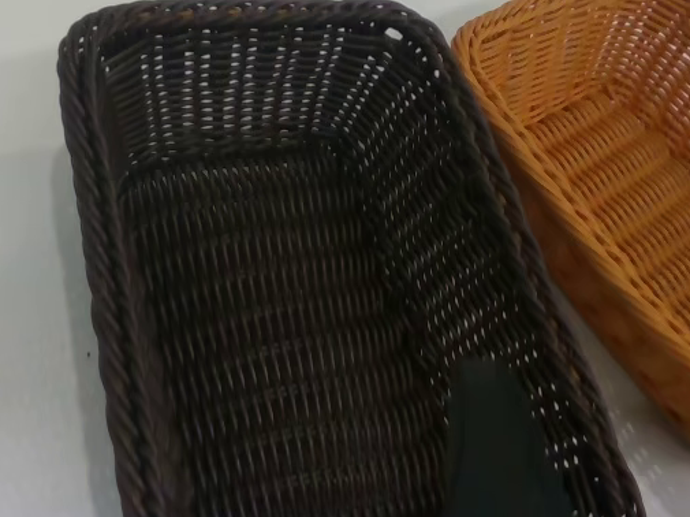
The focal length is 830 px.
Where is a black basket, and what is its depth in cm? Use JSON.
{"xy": [317, 294], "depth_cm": 45.9}
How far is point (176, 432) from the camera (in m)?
0.403
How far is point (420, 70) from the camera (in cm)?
46.1
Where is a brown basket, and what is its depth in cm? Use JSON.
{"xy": [631, 156], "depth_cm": 56.0}
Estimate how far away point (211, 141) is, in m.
0.487
